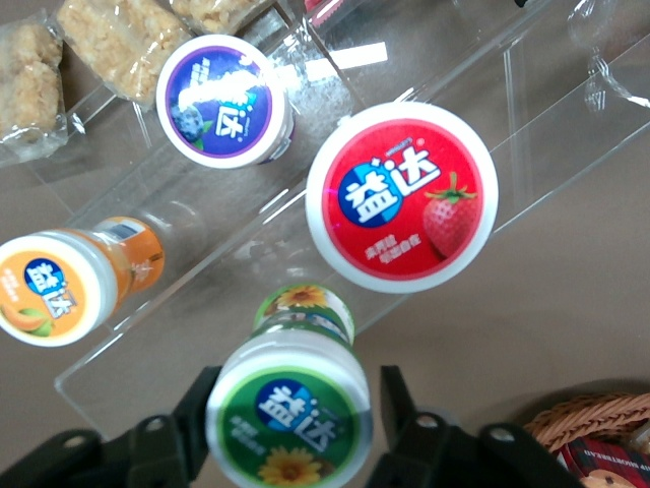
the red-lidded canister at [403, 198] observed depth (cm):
10.9
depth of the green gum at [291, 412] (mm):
121
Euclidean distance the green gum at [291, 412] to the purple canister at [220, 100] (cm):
12.5
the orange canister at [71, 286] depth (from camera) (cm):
18.0
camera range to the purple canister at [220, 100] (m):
0.163
